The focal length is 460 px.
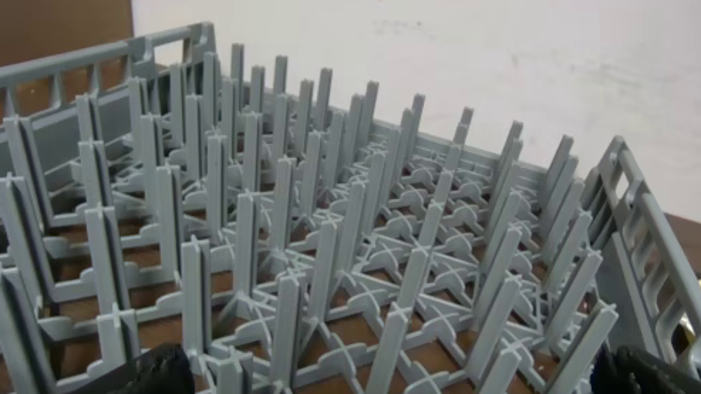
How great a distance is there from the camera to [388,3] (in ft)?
1.814

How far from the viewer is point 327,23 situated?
0.587 metres

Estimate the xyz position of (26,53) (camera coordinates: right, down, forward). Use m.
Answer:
(-0.352, -0.157, 0.539)

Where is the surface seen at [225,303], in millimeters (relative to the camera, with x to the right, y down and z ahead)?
(-82, 71, 313)

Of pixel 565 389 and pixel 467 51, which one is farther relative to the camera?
pixel 467 51

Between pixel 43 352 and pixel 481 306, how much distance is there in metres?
0.253

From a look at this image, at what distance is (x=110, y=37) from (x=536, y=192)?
58.0cm

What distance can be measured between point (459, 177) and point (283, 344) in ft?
1.088

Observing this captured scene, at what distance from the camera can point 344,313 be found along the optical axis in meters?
0.315

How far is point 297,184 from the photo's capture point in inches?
16.66

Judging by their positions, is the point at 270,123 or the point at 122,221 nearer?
the point at 122,221

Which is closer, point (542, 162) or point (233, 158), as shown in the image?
point (233, 158)

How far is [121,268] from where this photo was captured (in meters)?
0.265

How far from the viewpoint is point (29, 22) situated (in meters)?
0.531

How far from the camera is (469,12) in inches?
20.78

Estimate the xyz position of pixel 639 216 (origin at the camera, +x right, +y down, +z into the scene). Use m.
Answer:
(0.232, 0.016, 0.349)

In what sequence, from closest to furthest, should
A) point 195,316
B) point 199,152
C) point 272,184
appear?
point 195,316 → point 199,152 → point 272,184

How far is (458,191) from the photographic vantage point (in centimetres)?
47.3

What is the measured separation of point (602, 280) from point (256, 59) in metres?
0.503

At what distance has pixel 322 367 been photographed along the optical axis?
0.888 feet

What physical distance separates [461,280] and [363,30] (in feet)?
1.191

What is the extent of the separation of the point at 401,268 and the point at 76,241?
9.44 inches

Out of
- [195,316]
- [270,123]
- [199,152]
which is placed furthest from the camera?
[270,123]
